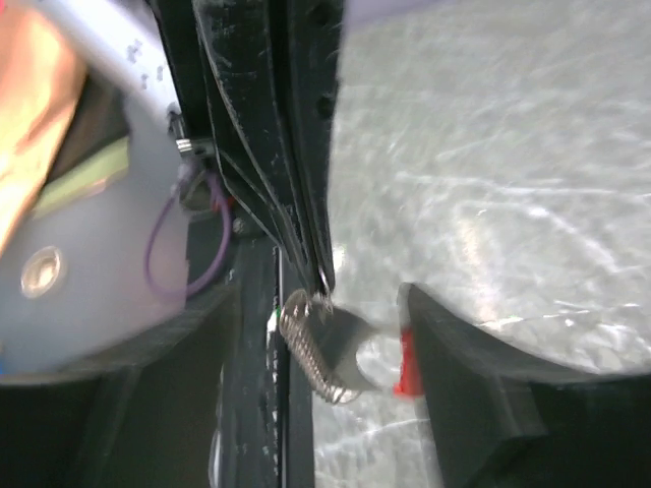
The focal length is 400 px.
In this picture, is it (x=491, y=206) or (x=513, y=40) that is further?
(x=513, y=40)

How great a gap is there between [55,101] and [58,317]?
0.411m

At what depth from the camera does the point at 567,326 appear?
37.1 centimetres

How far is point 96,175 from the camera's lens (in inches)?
25.42

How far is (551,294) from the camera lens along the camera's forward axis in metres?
0.388

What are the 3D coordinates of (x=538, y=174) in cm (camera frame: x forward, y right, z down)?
(44.8, 23.2, -7.6)

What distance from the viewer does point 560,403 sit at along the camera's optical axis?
0.149ft

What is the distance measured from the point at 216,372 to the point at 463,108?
49.6 centimetres

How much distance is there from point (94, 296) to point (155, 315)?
0.111 m

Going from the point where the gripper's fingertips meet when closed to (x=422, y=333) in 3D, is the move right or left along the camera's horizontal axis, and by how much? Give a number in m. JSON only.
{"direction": "right", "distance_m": 0.031}

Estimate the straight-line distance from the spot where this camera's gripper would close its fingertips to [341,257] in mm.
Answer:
319

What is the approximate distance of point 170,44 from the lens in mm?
142

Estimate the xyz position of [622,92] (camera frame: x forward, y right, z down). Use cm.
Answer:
(46.8, 34.2, -17.8)

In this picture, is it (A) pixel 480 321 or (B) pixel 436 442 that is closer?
(B) pixel 436 442

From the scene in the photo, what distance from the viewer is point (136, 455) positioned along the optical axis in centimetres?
7.4

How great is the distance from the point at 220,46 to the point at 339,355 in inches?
5.77

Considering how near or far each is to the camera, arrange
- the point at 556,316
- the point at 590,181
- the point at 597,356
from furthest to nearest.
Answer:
1. the point at 590,181
2. the point at 556,316
3. the point at 597,356

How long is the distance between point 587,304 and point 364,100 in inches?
15.03

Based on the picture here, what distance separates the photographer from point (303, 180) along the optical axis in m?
0.164

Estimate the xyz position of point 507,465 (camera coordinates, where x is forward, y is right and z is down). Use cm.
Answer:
(6.5, 2.9, 3.7)

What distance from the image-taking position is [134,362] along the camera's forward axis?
0.254ft

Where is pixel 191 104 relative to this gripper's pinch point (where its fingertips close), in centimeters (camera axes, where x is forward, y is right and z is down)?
(2.8, -5.8, -8.0)

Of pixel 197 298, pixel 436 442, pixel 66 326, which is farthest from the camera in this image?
pixel 66 326

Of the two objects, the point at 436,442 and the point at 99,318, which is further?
the point at 99,318

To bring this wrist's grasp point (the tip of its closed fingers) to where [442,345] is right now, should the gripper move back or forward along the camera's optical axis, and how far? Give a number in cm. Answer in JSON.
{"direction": "back", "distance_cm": 5.7}

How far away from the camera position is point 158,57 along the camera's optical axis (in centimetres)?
40.2

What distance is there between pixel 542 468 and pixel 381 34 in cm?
67.6
